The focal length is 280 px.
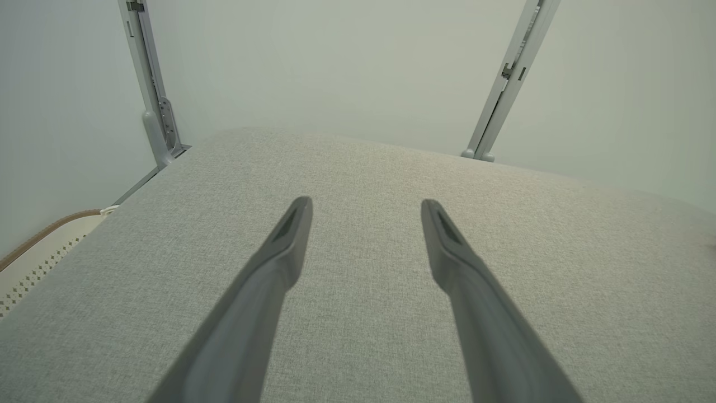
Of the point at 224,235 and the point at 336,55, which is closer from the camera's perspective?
the point at 224,235

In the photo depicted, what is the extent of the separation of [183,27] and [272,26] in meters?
0.255

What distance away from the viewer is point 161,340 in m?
0.199

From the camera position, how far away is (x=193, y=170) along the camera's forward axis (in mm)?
371

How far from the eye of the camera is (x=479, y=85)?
0.757 meters

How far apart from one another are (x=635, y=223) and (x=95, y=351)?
2.174 feet

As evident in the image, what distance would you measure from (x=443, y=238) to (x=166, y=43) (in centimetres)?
98.8

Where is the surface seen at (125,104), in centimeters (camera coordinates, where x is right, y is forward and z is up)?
(-58.0, 65.4, 22.0)

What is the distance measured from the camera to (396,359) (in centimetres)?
21.1

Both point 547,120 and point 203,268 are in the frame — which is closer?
point 203,268

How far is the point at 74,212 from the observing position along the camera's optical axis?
0.548m

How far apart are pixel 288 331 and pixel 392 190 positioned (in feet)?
0.732

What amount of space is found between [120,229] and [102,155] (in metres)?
0.497

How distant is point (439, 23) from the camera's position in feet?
2.227

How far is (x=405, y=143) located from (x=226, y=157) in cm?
59.2

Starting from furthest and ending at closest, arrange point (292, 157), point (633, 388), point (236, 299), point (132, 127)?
point (132, 127), point (292, 157), point (633, 388), point (236, 299)

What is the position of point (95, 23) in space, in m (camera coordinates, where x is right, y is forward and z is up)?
(-0.552, 0.533, 0.356)

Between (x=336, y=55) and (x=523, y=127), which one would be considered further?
(x=523, y=127)

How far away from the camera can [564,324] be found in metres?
0.249

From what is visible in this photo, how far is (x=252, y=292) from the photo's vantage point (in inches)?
2.64

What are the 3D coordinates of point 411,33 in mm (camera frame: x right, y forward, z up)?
(140, 696, 413)

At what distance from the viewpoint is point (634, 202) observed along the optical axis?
47.0 cm

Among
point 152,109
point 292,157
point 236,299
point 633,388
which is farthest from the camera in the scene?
point 152,109
